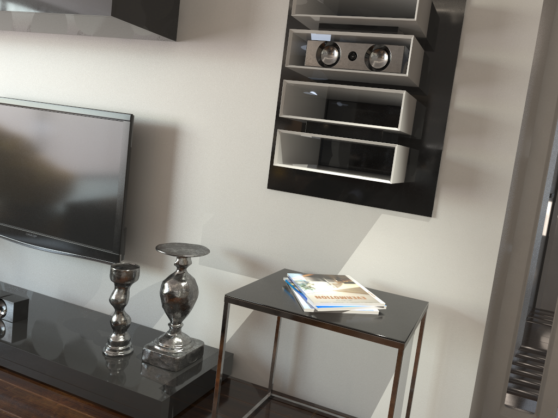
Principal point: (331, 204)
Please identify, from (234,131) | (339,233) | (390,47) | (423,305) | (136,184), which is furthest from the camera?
(136,184)

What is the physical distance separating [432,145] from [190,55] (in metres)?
1.15

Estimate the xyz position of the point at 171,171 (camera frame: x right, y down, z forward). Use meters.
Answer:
(-0.74, -0.15, 2.21)

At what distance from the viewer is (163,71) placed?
2.19m

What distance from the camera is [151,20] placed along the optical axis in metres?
1.99

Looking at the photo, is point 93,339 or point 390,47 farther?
point 93,339

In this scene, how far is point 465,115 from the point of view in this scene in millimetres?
1753

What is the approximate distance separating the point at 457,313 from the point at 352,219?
54 cm

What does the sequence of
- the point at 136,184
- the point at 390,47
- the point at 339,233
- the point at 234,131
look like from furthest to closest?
the point at 136,184, the point at 234,131, the point at 339,233, the point at 390,47

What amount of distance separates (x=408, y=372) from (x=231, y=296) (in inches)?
31.4

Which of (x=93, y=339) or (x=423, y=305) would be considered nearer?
(x=423, y=305)

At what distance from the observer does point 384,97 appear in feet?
5.84

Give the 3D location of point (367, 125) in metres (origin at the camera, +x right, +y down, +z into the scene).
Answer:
(0.12, -0.27, 1.66)

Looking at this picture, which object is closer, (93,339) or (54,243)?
(93,339)

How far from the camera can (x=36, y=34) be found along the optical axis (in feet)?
8.01

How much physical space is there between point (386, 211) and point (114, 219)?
1232 mm

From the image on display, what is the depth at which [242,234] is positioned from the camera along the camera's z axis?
6.90 feet

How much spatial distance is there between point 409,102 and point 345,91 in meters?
0.25

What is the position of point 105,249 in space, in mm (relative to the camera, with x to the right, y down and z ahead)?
(-1037, 205, 2197)

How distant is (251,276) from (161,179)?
0.63 m

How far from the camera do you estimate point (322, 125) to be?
5.87 feet

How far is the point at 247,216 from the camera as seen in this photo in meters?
2.09

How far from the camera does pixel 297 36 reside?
1.78 metres
